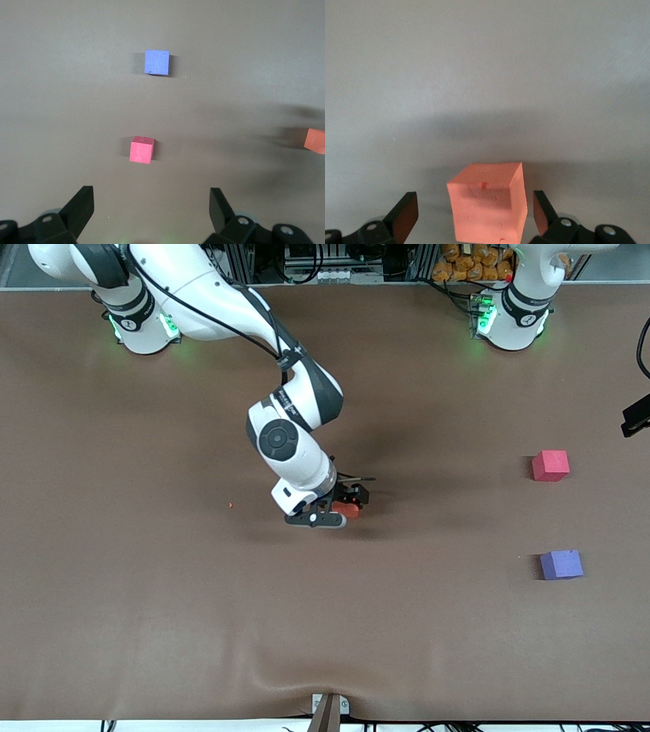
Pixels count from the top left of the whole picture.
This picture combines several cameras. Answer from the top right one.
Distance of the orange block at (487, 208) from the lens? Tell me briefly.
16.7 centimeters from the camera.
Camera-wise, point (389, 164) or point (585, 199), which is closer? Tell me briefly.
That would be point (585, 199).
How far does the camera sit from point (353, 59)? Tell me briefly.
It's 26.8 centimeters away.
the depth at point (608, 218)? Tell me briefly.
I'd say 20.1 centimeters.
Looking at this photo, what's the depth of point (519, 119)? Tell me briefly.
21.4 centimeters from the camera.
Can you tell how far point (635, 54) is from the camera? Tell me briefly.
I'd estimate 17.0 centimeters.
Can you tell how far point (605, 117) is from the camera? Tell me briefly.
It's 18.4 centimeters away.
